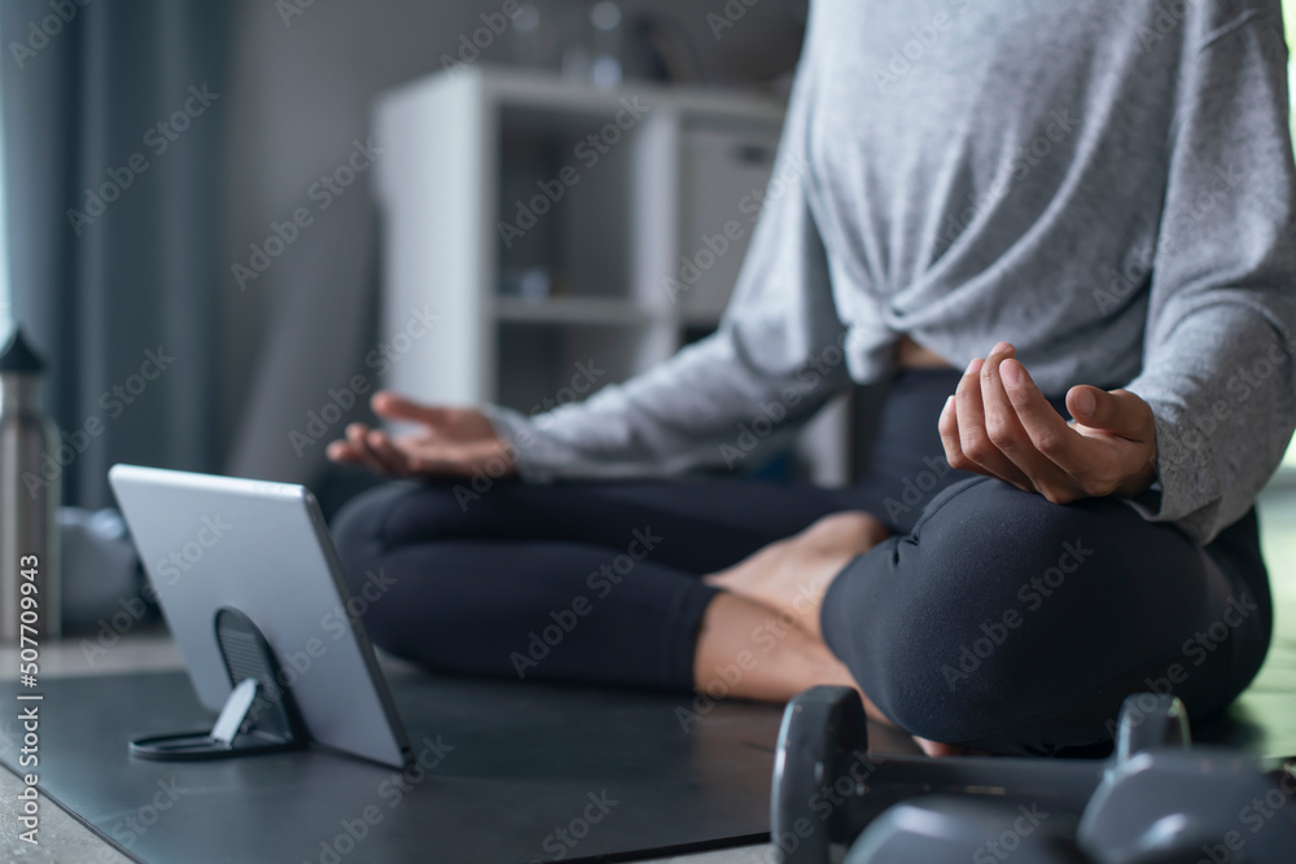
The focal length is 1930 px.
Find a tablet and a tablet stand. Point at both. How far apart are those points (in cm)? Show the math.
Tablet: at (266, 590), depth ≈ 128.3 cm
Tablet stand: at (244, 706), depth ≈ 132.9 cm
Offset in the image plane ≈ 8.7 cm
Depth offset = 132.9 − 128.3 = 4.6 cm
Distance = √(offset in the image plane² + depth offset²) = √(8.7² + 4.6²) = 9.8 cm
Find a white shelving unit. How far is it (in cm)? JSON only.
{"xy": [565, 228], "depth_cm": 298.3}
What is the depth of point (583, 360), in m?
2.950
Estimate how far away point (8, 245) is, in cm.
242.4
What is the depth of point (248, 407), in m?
2.679
